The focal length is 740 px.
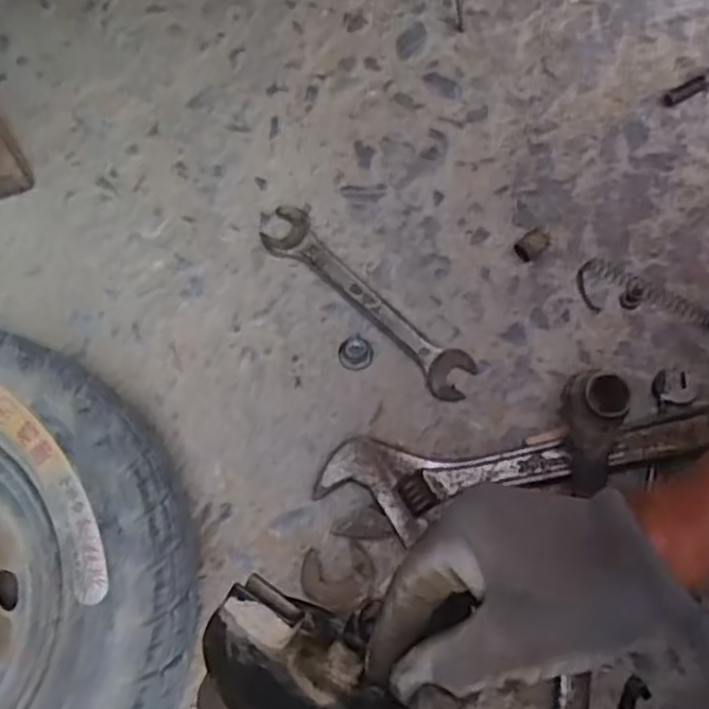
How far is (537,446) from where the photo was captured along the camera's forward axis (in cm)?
48.5

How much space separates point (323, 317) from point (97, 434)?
7.04 inches

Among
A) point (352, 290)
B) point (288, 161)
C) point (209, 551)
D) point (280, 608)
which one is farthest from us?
point (288, 161)

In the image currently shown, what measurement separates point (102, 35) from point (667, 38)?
1.543 ft

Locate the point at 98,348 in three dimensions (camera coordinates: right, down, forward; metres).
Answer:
(-0.179, -0.004, 0.519)

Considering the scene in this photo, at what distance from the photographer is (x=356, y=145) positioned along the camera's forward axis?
0.585 m

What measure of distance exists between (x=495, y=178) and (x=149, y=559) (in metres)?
0.371

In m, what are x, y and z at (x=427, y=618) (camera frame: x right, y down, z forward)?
(0.032, 0.115, 0.323)

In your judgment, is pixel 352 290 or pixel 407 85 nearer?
pixel 352 290

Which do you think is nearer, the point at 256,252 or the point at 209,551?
the point at 209,551

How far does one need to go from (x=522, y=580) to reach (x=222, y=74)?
1.554 feet

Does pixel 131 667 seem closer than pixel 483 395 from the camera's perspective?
Yes

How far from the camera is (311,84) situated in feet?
1.977

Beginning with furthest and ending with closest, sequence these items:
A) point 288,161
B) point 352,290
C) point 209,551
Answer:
point 288,161 > point 352,290 > point 209,551

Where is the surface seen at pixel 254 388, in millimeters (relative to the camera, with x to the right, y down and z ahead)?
(-69, 24, 511)

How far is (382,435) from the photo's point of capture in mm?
497

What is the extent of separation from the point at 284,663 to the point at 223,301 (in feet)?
0.894

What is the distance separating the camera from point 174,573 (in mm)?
403

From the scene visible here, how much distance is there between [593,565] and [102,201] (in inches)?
17.20

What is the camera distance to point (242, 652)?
33.1 cm

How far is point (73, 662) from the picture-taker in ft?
1.222

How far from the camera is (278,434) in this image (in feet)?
1.644

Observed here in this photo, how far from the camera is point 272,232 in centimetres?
55.2
